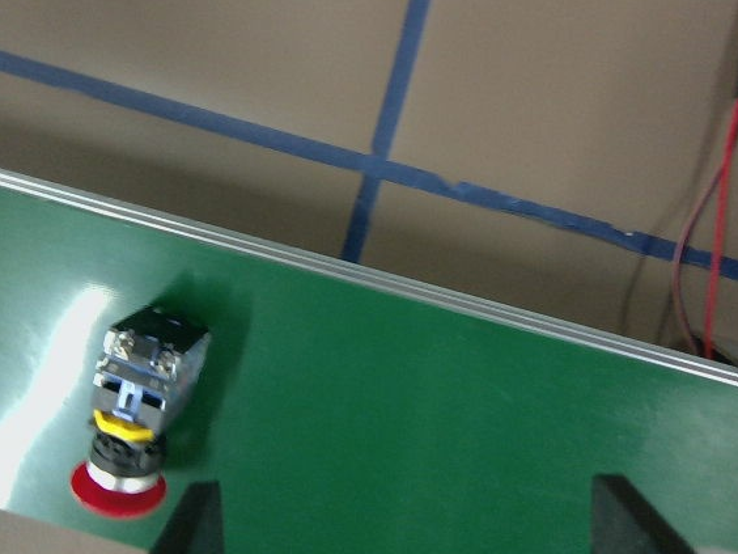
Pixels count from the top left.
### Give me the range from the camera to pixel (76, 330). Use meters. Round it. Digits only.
0.26

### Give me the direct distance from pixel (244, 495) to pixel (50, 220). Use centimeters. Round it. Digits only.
14

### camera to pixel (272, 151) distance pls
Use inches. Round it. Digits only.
12

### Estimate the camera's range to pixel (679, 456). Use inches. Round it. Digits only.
10

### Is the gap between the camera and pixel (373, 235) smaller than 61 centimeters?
yes

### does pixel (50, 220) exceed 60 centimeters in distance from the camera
no

